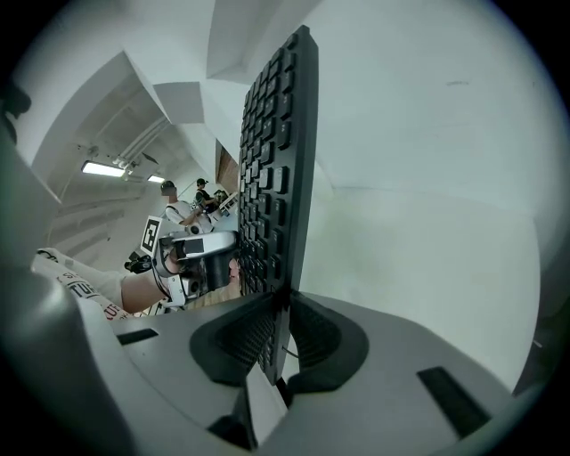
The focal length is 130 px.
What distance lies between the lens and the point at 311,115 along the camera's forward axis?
7.8cm

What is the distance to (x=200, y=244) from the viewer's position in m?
0.17

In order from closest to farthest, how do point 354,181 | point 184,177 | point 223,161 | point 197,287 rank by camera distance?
1. point 197,287
2. point 354,181
3. point 223,161
4. point 184,177

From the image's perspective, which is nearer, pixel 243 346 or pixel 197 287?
pixel 243 346

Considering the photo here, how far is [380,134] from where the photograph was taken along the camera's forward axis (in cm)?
23.6

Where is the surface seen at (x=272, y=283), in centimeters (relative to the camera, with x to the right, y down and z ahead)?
(-1.0, 4.8, 11.0)

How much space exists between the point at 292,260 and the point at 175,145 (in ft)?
15.73

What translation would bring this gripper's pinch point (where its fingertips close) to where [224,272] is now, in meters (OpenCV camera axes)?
(-0.086, 0.017, 0.089)

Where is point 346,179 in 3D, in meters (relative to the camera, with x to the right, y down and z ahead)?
(0.221, -0.172, 0.436)

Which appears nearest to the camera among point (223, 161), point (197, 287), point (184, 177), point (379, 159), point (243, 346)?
point (243, 346)

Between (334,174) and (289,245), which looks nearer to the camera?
(289,245)

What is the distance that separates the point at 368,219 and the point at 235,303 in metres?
0.41

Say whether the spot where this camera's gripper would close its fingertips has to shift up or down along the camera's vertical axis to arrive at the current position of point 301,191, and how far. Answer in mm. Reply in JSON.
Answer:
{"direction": "up", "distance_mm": 78}

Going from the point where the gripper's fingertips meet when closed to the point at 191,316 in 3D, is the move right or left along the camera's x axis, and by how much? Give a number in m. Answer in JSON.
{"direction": "left", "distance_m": 0.044}

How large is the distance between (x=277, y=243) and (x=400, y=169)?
37.1cm

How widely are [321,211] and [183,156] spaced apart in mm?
5639

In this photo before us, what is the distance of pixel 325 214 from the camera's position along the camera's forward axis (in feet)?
1.67

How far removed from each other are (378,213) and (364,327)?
398 mm

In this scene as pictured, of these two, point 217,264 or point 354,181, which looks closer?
point 217,264

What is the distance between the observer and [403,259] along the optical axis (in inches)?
9.06

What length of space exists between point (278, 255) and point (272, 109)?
0.12 m

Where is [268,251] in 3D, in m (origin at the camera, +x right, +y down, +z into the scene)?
(-0.014, 0.020, 0.112)

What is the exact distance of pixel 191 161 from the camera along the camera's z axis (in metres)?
4.12

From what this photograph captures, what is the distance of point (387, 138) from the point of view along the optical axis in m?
0.23

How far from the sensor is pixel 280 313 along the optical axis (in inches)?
4.14

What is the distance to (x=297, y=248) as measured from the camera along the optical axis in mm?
99

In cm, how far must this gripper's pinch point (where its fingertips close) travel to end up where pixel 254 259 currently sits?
4.0
